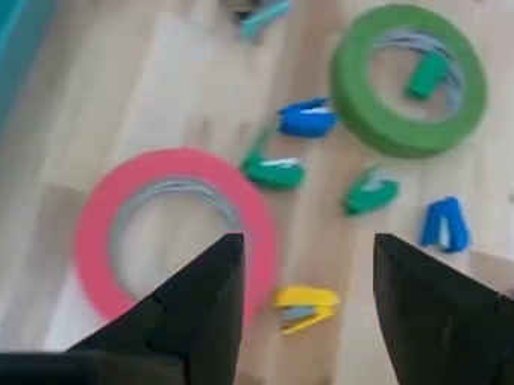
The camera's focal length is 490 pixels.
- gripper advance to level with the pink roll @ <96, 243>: 15.1 centimetres.
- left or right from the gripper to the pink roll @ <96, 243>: Left.
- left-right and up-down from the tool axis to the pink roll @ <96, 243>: 10.8 centimetres to the left / 8.0 centimetres down.
